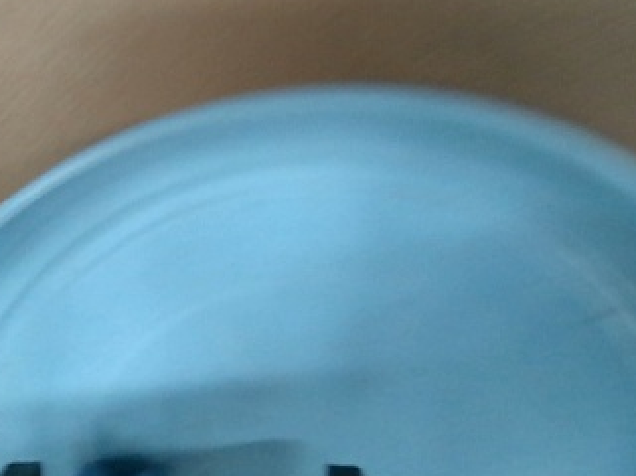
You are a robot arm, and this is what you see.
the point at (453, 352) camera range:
16.8 cm
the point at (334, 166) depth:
15.2 cm
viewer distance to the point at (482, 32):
15.8 cm
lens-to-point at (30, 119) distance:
15.6 cm
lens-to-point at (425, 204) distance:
15.7 cm
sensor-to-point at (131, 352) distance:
16.4 cm
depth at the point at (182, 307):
16.2 cm
